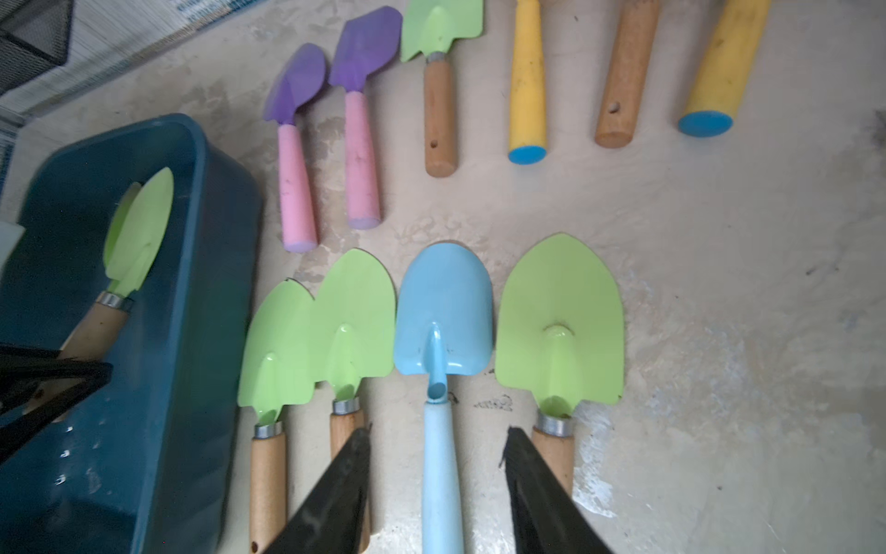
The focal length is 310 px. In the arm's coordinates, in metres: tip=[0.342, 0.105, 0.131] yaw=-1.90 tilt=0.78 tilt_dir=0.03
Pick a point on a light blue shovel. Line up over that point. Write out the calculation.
Light blue shovel: pixel (443, 312)
Where the gripper would land: (498, 405)
Offset right in the image: about -0.030 m
Offset up in the image: about 0.055 m
Image right, in the arm's axes = (cos(yaw), sin(yaw)) = (cos(-1.90), sin(-1.90)) = (-0.323, -0.946)
Image up, in the arm's axes = (-sin(yaw), cos(yaw)) = (0.946, -0.323)
Move = offset right * image right + offset up * image up = -0.030 * (-0.323, -0.946) + 0.055 * (0.946, -0.323) = (0.062, 0.011) m
Goal = tip + move = (0.342, 0.105) + (0.062, 0.011) = (0.404, 0.116) m
Length of the move = sqrt(0.062^2 + 0.011^2) = 0.063 m
Already lined up (within 0.02 m)? 0.063 >= 0.02, so no
